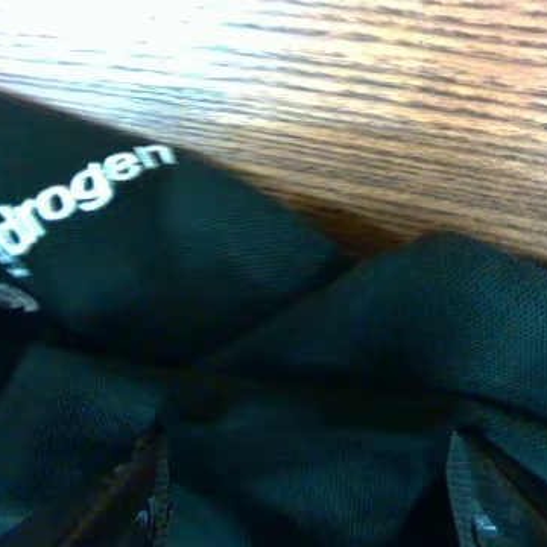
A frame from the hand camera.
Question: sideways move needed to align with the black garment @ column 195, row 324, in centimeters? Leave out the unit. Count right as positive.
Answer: -2.8

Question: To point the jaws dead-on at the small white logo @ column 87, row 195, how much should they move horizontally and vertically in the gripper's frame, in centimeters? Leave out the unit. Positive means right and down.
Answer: -5.3, -4.1

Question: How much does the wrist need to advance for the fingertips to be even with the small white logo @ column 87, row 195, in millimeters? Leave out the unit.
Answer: 37

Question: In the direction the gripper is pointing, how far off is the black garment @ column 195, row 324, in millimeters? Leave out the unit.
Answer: 25

